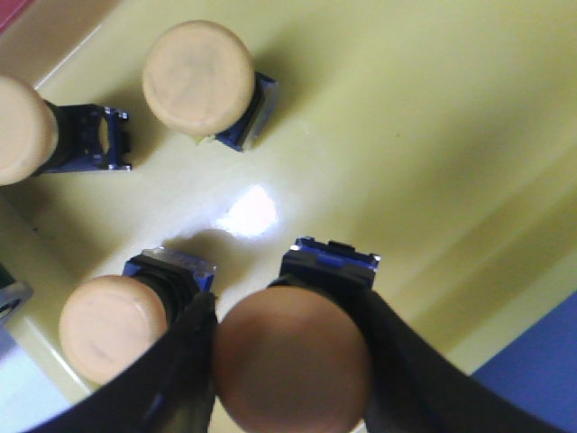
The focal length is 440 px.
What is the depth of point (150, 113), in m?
0.232
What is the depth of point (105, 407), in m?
0.067
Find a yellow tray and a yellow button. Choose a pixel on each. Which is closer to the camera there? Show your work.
Yellow tray: at (417, 144), depth ≈ 22.0 cm
Yellow button: at (199, 72), depth ≈ 15.3 cm
Compare the depths: 15.3 < 22.0
Closer: yellow button
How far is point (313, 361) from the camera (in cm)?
9.1
